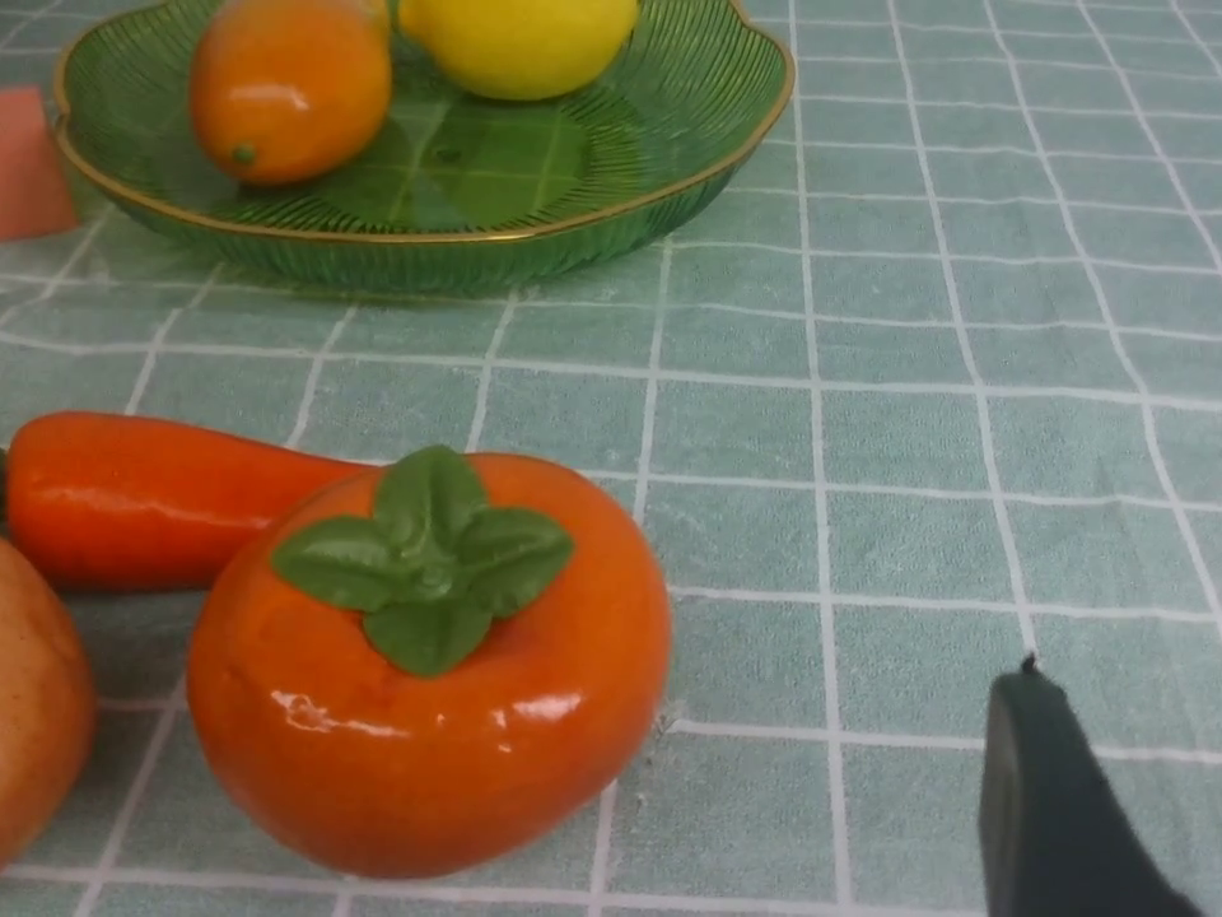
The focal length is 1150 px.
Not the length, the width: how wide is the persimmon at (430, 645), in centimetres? About 8.8 centimetres, judging by the image.
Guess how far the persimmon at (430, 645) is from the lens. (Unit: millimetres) Somewhere near 196 millimetres.
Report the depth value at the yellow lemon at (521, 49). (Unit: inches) 17.1 inches or so.
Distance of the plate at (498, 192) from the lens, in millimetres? Roughly 415 millimetres.
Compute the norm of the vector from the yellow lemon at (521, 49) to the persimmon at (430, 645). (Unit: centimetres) Just about 30.6 centimetres.
